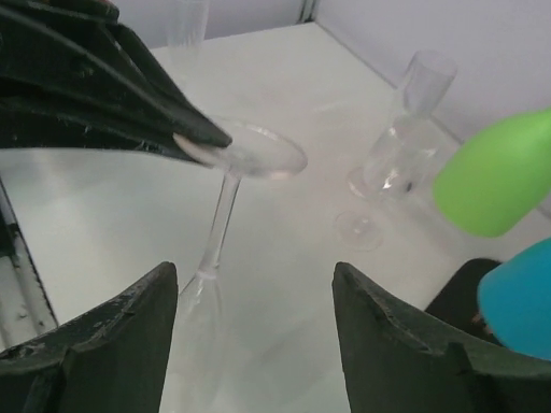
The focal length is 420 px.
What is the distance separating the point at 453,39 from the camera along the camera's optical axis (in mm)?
757

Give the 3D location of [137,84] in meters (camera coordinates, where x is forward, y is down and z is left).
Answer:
(0.189, -0.055, 0.063)

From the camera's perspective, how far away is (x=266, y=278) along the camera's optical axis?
0.511m

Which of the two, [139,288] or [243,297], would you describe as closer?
[139,288]

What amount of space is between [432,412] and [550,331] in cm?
28.2

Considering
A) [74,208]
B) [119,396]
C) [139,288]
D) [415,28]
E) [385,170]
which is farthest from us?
[415,28]

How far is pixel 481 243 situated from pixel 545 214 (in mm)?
163

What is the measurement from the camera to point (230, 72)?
0.774 meters

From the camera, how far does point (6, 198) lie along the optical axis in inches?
20.04

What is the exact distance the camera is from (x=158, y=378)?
118mm

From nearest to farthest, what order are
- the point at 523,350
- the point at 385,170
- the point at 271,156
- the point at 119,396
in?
the point at 119,396 < the point at 271,156 < the point at 523,350 < the point at 385,170

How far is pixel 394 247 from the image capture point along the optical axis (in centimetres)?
58.4

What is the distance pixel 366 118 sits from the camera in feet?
2.514

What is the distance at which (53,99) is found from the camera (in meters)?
0.159

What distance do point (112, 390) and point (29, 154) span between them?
57.5cm

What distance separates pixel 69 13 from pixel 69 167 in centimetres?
44.3

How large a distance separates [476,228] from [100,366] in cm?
36.3

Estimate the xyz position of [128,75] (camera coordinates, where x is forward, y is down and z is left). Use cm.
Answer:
(18.7, -5.8, 6.6)

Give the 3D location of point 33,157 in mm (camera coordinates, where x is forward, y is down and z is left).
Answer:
(556, -66, 328)

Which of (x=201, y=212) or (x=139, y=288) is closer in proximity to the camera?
(x=139, y=288)

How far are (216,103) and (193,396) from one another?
0.470m

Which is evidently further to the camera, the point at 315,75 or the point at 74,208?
the point at 315,75

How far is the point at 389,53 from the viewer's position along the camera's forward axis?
2.888 feet
